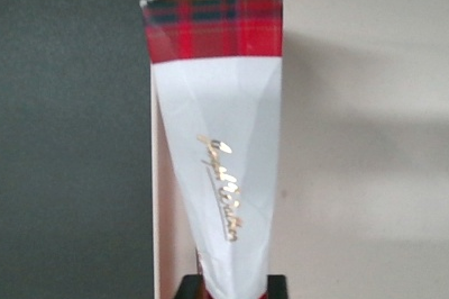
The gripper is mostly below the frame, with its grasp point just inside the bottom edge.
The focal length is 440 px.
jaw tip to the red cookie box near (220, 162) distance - 0.064 m
